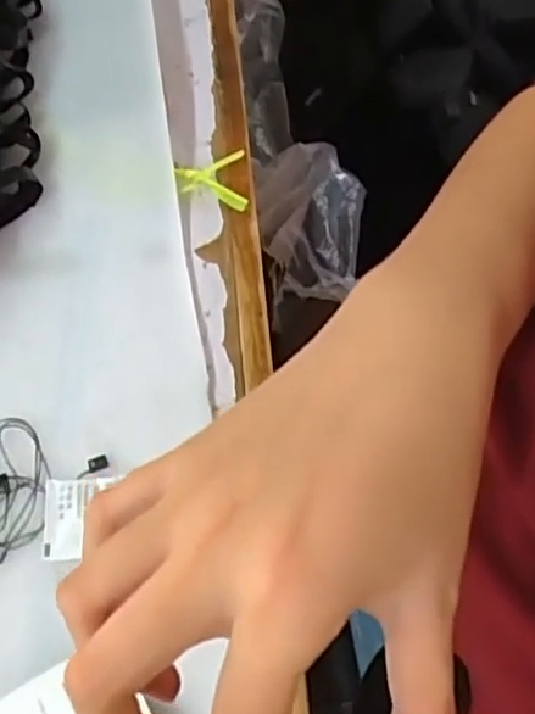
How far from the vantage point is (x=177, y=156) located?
1.561 feet

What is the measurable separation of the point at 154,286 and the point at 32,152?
122mm

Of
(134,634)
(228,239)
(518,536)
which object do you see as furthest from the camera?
(228,239)

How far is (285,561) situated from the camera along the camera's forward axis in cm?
17.6

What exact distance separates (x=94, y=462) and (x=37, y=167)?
19.7cm

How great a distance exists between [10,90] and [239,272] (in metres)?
0.201

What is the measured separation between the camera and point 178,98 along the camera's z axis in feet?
1.648

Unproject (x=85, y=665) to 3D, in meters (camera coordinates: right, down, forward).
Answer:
(-0.045, 0.075, 0.185)

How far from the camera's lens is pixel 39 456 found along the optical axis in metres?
0.397

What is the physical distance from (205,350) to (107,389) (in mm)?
60

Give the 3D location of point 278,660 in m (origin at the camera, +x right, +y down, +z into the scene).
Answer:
(0.002, 0.070, 0.177)

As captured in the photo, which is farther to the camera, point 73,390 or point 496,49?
point 496,49

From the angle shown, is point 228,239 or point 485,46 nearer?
point 228,239

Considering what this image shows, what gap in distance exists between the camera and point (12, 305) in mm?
428

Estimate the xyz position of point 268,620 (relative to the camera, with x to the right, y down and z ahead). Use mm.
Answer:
(0, 60, 176)

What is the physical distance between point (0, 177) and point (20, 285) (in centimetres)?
7.0

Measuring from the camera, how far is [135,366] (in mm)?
425

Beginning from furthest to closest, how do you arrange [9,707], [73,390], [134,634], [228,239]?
1. [228,239]
2. [73,390]
3. [9,707]
4. [134,634]

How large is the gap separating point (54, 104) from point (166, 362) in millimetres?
200

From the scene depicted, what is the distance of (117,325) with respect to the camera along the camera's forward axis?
1.421 feet

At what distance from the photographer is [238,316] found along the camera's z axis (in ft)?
1.442

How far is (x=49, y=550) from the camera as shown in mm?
378
